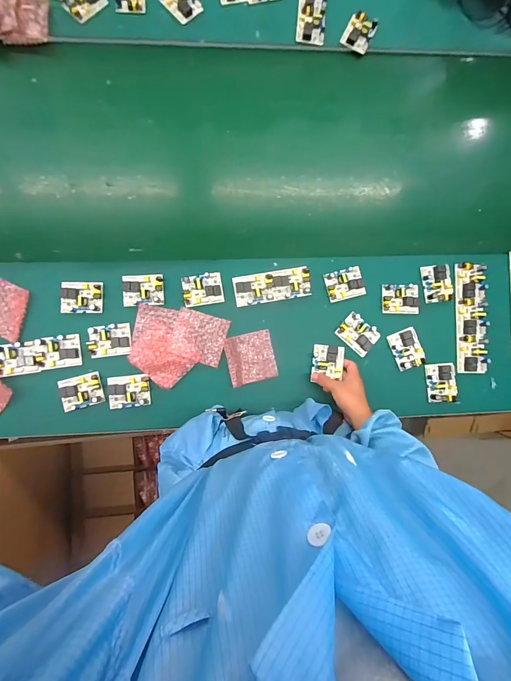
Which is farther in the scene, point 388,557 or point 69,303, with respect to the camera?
point 69,303

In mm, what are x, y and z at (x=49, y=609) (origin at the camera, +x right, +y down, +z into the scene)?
(-116, 152, 196)

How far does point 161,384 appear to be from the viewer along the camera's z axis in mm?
697

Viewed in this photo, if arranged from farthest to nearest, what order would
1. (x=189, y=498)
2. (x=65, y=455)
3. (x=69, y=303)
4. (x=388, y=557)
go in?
1. (x=65, y=455)
2. (x=69, y=303)
3. (x=189, y=498)
4. (x=388, y=557)

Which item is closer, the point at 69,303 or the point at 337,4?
the point at 69,303

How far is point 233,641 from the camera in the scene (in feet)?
0.692

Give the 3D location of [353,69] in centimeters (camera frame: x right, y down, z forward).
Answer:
(22.9, -63.6, 80.6)

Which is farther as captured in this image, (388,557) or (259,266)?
(259,266)

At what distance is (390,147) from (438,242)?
10.62 inches

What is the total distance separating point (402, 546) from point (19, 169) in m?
0.953

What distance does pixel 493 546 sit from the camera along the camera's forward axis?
0.275m

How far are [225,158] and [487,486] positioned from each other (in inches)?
84.44

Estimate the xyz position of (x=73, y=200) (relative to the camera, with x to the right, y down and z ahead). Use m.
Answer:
(-0.390, -0.301, 0.744)

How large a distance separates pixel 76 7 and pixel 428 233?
0.927 metres

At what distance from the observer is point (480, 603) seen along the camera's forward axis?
22.9 centimetres

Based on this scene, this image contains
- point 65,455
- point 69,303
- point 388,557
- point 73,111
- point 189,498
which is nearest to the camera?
point 388,557

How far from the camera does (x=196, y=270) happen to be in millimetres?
748

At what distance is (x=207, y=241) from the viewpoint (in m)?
0.773

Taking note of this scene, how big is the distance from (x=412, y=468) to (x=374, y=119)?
0.824 m

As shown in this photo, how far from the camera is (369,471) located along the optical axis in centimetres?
38.0

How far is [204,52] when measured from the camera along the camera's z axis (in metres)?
0.775

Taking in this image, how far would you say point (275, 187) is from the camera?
781 millimetres

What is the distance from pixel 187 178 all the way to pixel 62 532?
37.08 inches
